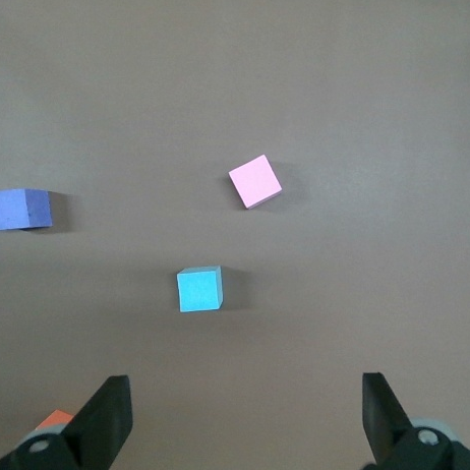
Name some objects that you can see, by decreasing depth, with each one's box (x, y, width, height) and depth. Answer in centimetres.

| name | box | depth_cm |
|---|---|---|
| orange cube | [37, 410, 36, 19] | 66.0 |
| pink cube | [229, 155, 53, 54] | 59.1 |
| blue cube | [177, 266, 46, 46] | 58.7 |

